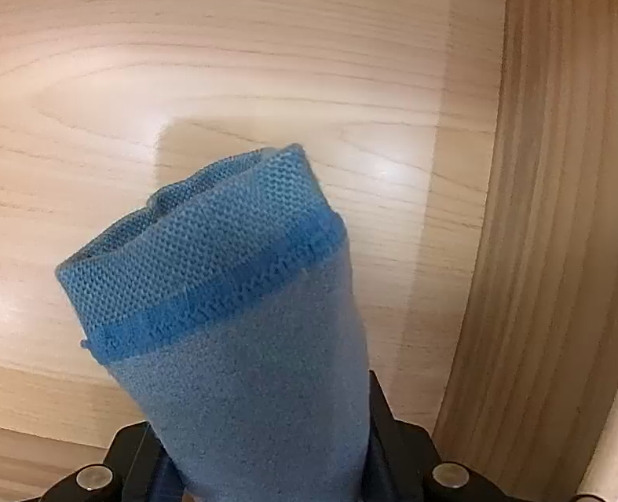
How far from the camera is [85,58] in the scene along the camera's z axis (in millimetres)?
123

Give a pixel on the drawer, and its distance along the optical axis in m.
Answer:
(38, 43), 0.120 m

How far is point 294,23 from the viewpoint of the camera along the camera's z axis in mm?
130

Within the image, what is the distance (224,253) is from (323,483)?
0.166 feet

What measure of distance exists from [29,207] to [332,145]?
0.307 ft

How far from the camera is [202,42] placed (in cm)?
12.7

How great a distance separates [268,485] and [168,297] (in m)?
0.04

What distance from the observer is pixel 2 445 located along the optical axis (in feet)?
0.45

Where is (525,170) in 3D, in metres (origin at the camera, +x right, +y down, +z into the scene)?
(0.062, -0.023, 0.128)

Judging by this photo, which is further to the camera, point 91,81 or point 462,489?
point 91,81

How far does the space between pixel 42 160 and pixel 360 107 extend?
9.6 cm

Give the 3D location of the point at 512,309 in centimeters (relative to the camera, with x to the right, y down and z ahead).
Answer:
(5.8, 1.6, 12.9)

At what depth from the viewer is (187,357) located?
7.4cm

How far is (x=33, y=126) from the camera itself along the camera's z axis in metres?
0.12

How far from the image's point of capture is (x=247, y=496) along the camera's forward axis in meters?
0.09

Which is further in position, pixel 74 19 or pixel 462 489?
pixel 74 19

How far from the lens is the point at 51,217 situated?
132 mm

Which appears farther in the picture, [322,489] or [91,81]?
[91,81]
